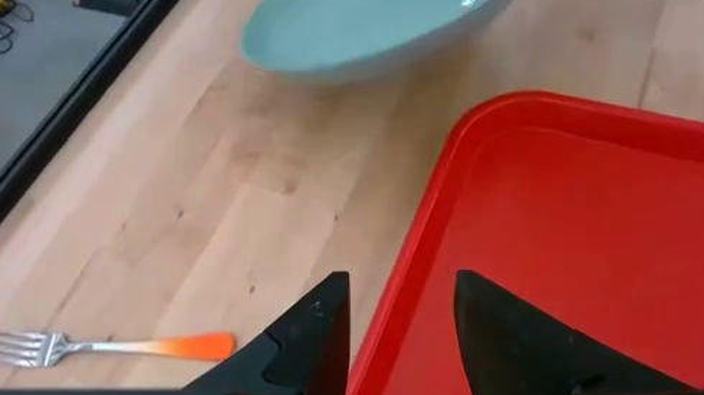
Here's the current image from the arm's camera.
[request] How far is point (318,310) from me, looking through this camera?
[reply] ~8.3 centimeters
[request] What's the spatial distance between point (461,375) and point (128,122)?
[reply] ~38.7 centimeters
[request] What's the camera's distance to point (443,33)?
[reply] ~29.2 centimeters
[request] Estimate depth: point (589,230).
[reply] ~33.0 centimeters
